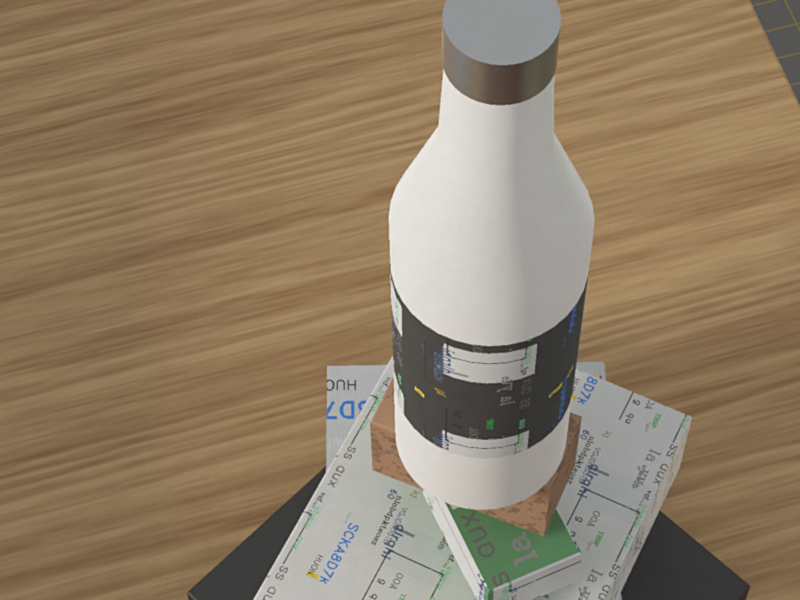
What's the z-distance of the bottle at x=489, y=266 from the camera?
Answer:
56 centimetres.
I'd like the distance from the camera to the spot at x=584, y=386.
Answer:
79 centimetres.
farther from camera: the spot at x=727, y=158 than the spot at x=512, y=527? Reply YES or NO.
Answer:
YES.
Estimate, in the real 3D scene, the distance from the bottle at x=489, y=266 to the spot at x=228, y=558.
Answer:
31 centimetres.
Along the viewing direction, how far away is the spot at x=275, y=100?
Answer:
100 centimetres.
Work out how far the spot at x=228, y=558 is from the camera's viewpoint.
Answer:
84 centimetres.
